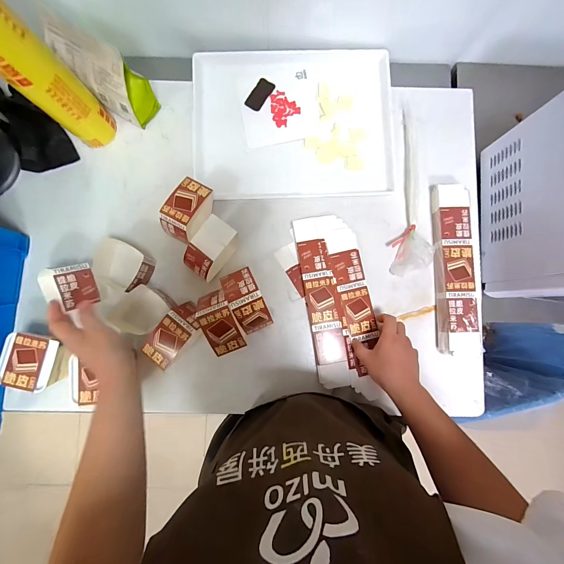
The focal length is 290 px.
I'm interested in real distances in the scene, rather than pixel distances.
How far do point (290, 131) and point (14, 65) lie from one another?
1.501 feet

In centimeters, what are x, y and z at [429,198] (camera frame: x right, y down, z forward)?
(32.0, -18.1, 62.0)

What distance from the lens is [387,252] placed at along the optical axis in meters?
0.616

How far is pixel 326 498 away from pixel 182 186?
0.533 m

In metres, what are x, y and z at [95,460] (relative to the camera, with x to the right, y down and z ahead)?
(-0.224, 0.213, 0.343)

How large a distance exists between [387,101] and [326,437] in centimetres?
67.3

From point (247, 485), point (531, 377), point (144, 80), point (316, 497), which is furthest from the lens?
point (531, 377)

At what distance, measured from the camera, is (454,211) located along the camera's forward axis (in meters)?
0.591

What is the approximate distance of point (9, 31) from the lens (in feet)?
1.265

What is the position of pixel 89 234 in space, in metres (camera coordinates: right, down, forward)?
(-0.422, -0.104, 0.627)

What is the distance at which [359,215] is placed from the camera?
62.3 centimetres

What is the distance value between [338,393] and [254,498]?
1.104 ft

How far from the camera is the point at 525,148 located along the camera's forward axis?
1.719 ft

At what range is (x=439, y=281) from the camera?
0.590 meters

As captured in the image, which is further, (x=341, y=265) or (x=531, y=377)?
(x=531, y=377)

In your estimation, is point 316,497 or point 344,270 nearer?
point 316,497

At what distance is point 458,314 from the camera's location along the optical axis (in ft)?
1.861

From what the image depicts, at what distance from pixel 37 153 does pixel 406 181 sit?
0.810 meters

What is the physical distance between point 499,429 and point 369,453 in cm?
164.5

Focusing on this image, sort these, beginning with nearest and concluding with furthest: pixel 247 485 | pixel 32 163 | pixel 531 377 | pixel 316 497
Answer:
pixel 316 497 < pixel 247 485 < pixel 32 163 < pixel 531 377

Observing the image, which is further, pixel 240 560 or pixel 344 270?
pixel 344 270

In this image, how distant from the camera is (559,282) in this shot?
0.470 m

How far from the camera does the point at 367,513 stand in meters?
0.249
